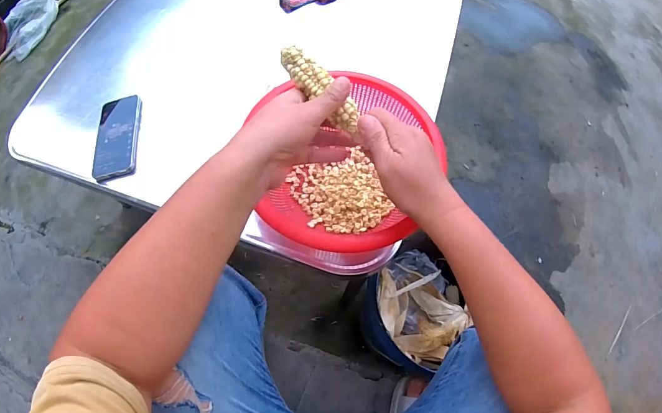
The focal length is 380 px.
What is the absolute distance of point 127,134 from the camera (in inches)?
21.54

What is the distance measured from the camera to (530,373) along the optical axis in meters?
0.281

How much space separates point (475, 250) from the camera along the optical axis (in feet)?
1.095

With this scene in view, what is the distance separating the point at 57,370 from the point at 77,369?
17 mm

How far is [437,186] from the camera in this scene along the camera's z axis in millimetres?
352

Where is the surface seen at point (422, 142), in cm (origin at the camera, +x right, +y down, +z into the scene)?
(8.9, -6.4, 36.6)

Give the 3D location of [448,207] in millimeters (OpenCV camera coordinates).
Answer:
(110, -1, 349)

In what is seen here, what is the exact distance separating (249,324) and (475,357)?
10.32 inches

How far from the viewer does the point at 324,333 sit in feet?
3.161

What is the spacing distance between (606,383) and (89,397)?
1.322 meters

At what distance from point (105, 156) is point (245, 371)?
408mm

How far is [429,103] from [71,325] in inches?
23.41

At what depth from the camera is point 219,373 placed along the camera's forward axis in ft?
1.140

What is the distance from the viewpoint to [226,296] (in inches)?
15.01

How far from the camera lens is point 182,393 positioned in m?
0.323

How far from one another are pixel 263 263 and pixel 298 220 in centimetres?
54.4

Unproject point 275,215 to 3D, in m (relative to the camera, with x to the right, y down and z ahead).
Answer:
(-0.064, 0.010, 0.434)

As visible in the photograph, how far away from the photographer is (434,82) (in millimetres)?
642
